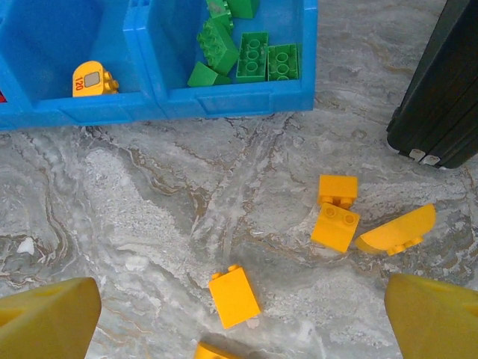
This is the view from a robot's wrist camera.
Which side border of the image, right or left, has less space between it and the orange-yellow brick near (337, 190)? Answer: Right.
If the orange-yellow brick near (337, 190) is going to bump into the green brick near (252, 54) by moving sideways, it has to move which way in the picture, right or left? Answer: Left.
